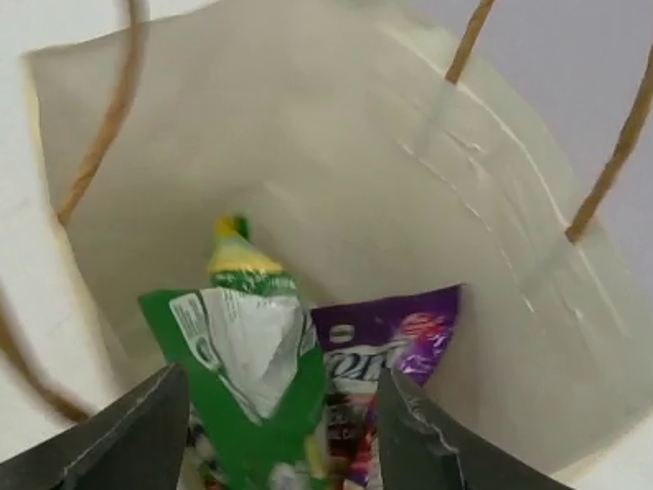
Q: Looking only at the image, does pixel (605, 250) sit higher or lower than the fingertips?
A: higher
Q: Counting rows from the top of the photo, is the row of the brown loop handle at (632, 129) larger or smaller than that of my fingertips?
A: smaller
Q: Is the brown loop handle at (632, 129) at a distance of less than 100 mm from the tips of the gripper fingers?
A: no
